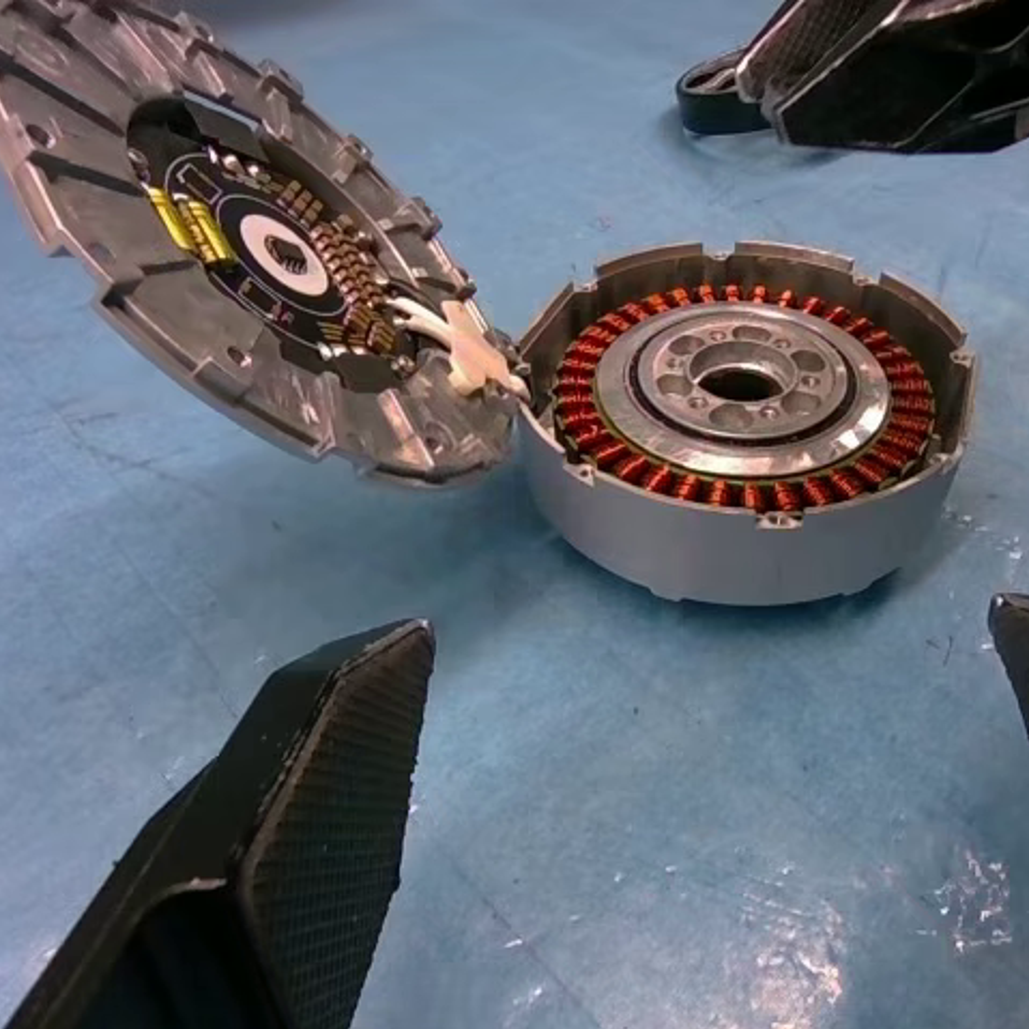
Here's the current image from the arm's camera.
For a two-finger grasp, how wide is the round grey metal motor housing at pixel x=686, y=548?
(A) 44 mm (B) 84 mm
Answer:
(B) 84 mm
